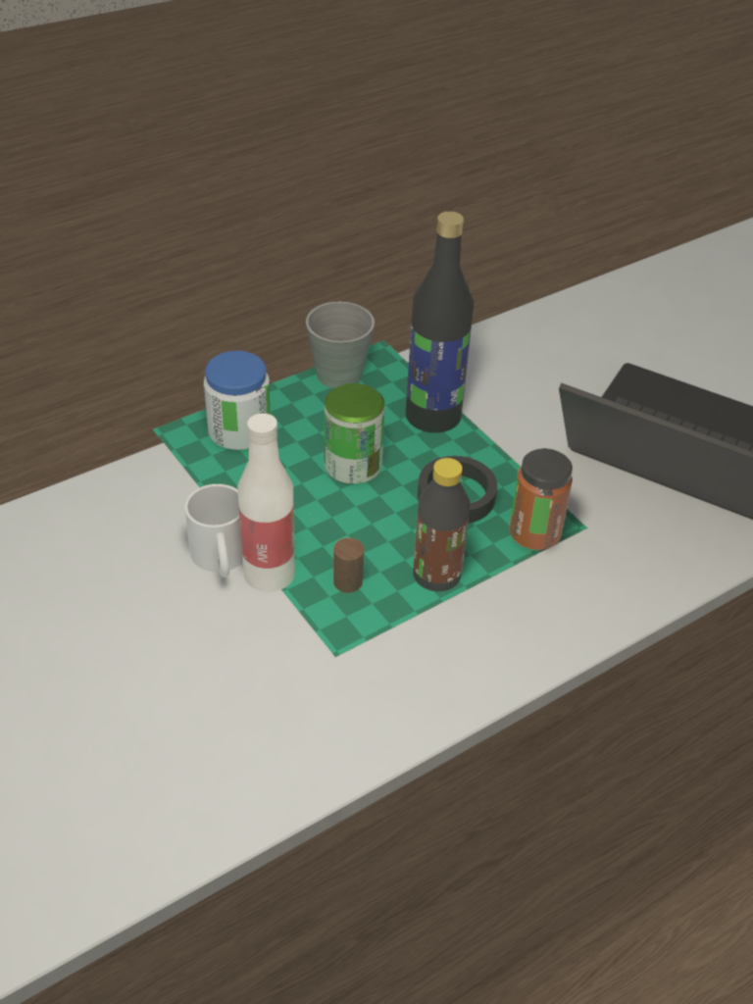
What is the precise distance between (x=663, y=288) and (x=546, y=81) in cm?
270.5

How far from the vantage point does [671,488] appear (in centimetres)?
148.5

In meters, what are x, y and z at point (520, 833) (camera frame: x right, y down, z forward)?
(0.257, 0.594, 2.086)

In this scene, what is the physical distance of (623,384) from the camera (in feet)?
5.299

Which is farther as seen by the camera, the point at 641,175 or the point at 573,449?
the point at 641,175

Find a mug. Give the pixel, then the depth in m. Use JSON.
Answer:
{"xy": [214, 540], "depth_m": 1.324}

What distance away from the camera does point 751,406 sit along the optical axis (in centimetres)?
159.1

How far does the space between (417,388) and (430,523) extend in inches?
11.29

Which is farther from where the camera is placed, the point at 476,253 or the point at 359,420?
the point at 476,253

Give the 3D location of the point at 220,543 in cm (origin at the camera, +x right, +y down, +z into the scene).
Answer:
(-17.5, 4.7, 130.3)

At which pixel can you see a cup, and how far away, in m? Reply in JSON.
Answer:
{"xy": [339, 355], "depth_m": 1.553}

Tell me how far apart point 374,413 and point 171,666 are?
386mm

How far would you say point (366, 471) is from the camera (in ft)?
4.783

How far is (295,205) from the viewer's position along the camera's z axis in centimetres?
357.0

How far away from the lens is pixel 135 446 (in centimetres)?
277.6

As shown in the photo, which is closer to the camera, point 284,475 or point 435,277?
point 284,475

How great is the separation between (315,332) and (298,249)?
1874 mm

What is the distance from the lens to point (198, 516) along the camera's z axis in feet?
4.509

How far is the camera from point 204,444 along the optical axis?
1.517 metres
